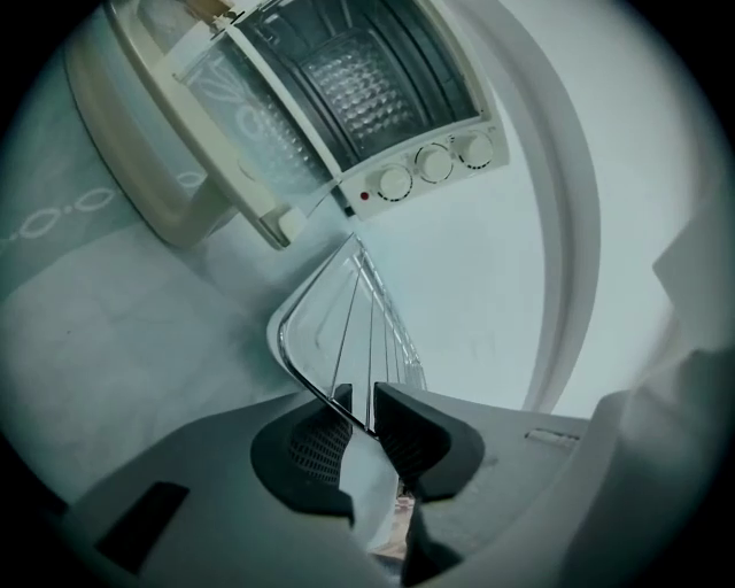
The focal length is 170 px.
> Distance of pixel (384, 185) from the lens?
20.1 cm.
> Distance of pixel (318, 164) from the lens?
20.6 cm.
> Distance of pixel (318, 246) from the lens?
19.4 cm.
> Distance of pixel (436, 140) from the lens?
16.6 cm.
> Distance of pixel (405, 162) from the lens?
18.9 cm.
